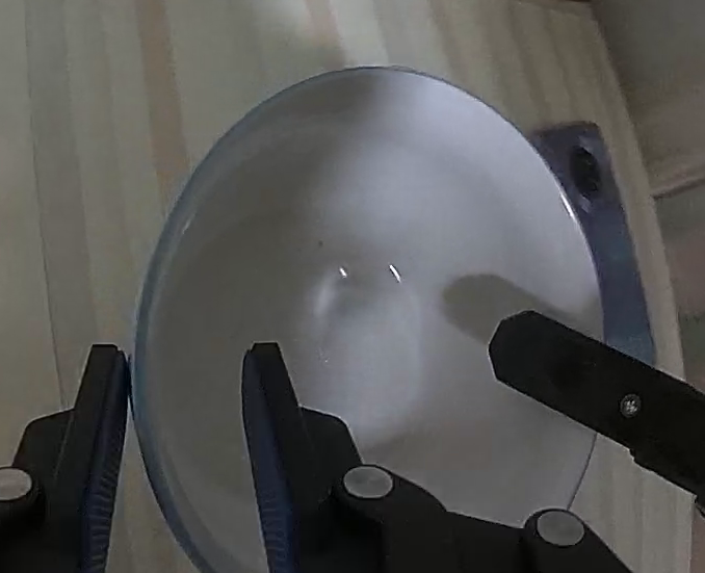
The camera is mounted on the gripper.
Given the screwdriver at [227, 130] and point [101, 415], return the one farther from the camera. This photo doesn't show any screwdriver.
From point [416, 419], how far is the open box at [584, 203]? I don't see the open box anywhere in the frame.
What's the front-to-back distance from point [34, 513] to point [350, 287], relative to the camera? by 9.9cm
Estimate the camera's range to point [567, 270]. The depth is 16.0cm.
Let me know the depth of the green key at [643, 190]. I don't see the green key anywhere in the frame.
At which pixel can you see the blue-rimmed bowl, and how far away, in centimeters? [369, 280], 17.0cm
